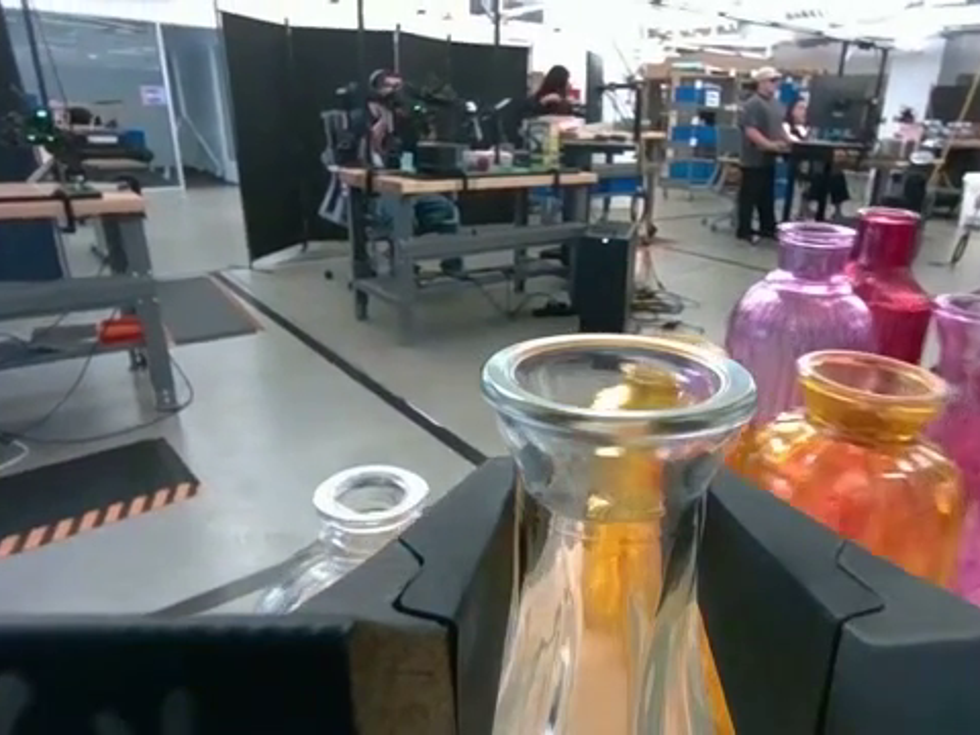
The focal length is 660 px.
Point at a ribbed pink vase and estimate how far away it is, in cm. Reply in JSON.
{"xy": [801, 315], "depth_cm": 26.1}
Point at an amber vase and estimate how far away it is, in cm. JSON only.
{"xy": [842, 458], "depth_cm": 15.5}
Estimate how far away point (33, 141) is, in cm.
240.3
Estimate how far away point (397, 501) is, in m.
0.15
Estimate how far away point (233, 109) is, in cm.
422.0
